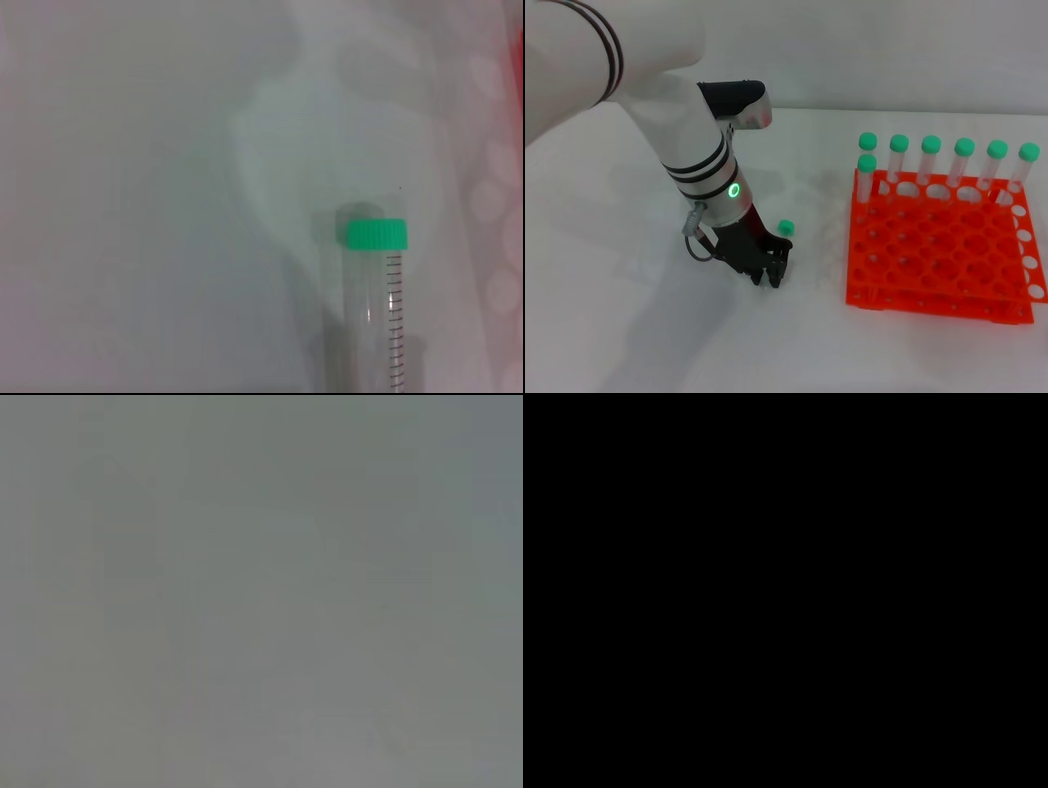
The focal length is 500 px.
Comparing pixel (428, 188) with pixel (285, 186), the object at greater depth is pixel (428, 188).
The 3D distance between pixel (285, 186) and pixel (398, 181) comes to 2 in.
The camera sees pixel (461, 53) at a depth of 9 in.
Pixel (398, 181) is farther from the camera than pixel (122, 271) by 2 in.
